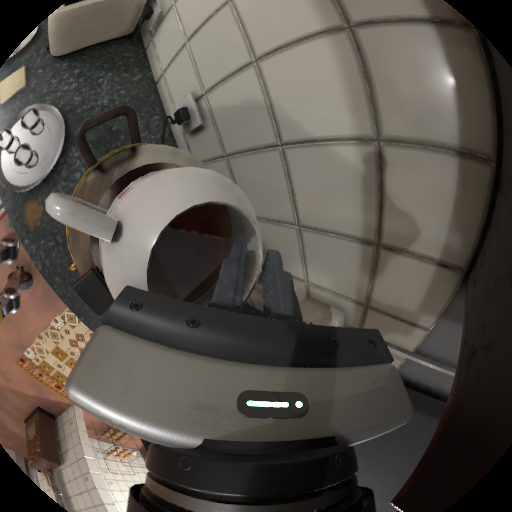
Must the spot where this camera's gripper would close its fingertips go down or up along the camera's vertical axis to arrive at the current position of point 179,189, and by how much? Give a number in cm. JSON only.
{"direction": "up", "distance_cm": 3.5}

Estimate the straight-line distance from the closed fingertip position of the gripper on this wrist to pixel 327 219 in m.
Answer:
0.194

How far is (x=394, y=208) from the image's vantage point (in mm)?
199

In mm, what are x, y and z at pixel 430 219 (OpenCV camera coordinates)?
(218, -46, 165)

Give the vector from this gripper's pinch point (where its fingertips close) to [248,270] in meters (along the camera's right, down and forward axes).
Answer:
(-0.006, 0.012, 0.015)

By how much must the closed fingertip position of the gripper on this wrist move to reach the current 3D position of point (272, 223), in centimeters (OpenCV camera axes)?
(3.6, -7.0, 24.9)

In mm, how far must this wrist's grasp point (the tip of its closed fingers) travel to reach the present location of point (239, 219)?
40

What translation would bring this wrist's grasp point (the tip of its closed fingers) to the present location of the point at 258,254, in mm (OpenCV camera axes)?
(3, -2, -10)

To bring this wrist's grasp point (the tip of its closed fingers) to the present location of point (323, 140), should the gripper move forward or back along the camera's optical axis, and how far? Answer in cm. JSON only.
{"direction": "forward", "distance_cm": 6.4}

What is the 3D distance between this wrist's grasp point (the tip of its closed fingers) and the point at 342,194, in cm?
18.1

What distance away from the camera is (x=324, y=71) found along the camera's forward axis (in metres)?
0.144

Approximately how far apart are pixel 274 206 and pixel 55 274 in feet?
1.947

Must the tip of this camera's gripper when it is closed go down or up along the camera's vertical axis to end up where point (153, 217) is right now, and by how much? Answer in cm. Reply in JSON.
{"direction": "up", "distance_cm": 1.9}

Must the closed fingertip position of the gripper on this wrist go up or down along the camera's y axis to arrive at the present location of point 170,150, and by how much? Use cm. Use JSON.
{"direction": "up", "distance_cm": 11.9}

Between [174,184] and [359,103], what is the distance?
222mm

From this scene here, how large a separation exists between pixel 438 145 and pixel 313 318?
42.4cm

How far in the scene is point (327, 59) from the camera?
0.129 m

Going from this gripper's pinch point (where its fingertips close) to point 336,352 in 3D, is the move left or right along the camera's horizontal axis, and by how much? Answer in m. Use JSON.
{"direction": "right", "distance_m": 0.029}

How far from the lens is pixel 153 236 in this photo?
0.079 m

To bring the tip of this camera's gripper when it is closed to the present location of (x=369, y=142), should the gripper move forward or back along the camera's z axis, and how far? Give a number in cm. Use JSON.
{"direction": "forward", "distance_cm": 2.1}
